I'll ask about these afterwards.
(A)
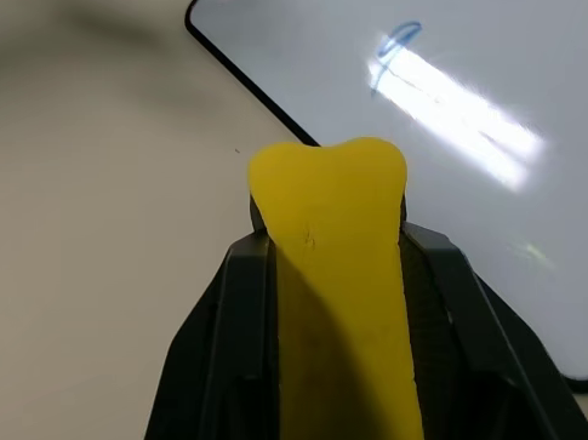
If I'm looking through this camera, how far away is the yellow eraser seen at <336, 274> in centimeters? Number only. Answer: 9.1
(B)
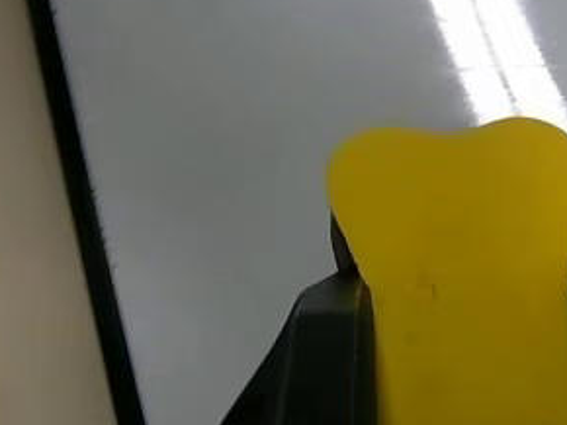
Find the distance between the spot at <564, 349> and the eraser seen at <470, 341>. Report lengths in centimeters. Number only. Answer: 1.0
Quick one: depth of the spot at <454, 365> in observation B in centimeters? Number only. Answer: 8.2
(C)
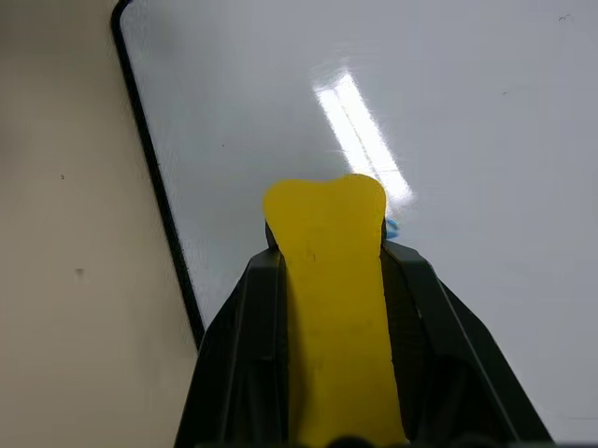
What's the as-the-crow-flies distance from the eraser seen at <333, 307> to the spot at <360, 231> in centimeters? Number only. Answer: 2.1
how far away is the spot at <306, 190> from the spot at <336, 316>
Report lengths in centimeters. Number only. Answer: 3.4
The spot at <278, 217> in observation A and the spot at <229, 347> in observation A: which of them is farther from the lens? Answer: spot at <278, 217> in observation A
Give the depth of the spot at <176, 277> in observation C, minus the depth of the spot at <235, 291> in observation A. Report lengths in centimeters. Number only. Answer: 7.8
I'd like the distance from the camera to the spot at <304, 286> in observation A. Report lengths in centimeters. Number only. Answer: 9.0
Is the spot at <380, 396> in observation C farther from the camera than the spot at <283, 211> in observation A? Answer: nope
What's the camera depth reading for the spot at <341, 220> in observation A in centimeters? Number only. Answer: 9.5
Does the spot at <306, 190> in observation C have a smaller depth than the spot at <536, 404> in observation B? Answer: nope
